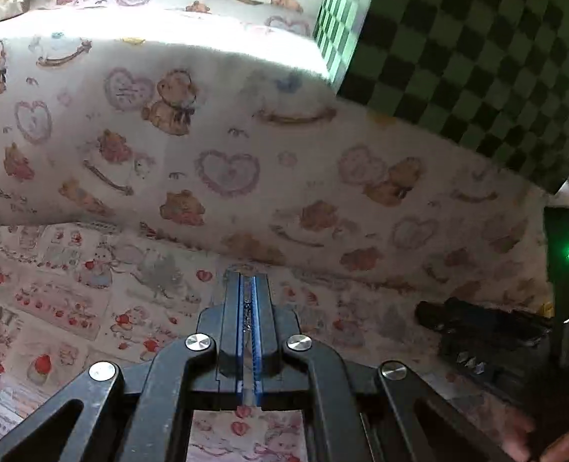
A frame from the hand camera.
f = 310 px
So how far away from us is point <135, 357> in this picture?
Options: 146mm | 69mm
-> 146mm
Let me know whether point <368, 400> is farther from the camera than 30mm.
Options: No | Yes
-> Yes
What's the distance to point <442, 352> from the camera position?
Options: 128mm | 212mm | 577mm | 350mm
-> 212mm
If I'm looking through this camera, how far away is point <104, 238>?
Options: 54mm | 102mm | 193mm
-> 193mm
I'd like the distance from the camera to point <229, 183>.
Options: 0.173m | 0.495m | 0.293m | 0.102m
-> 0.173m
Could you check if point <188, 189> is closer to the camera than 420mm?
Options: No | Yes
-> Yes
